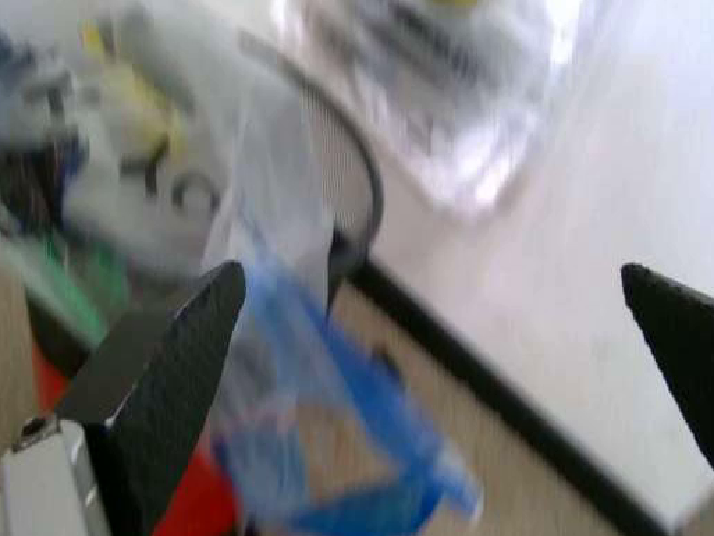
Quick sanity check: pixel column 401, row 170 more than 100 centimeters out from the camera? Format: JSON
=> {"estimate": false}
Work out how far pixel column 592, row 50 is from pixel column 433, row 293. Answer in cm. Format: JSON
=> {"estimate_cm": 28.8}
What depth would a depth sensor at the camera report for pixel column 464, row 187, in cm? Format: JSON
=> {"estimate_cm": 50.6}
